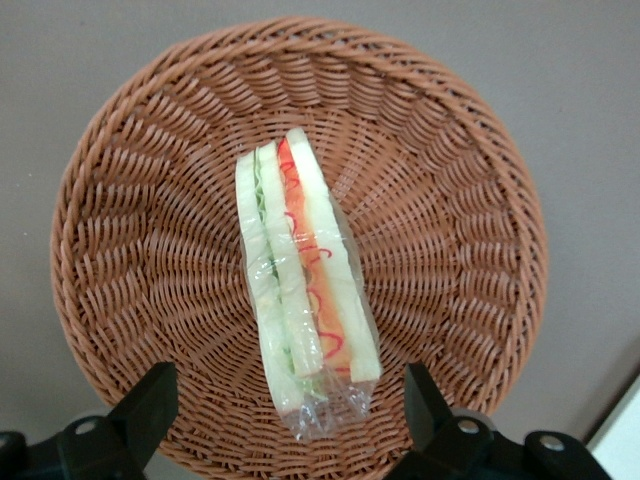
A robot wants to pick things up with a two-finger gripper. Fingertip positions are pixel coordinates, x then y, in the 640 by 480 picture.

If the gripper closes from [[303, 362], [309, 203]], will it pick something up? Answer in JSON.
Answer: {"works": false, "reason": "finger_hits_object"}

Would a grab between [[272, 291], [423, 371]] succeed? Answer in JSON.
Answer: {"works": false, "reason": "slips"}

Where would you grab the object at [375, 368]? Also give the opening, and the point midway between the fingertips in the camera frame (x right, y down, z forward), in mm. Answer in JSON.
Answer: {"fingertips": [[232, 294], [375, 244]], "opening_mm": 73, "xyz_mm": [-10, 12, 184]}

